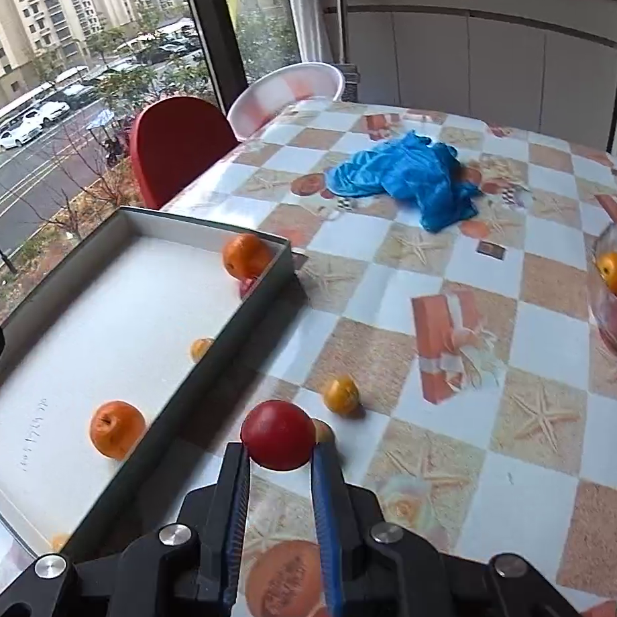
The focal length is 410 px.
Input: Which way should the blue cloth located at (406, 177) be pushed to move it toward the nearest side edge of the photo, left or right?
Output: Right.
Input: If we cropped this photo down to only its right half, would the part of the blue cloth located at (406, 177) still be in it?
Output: Yes.
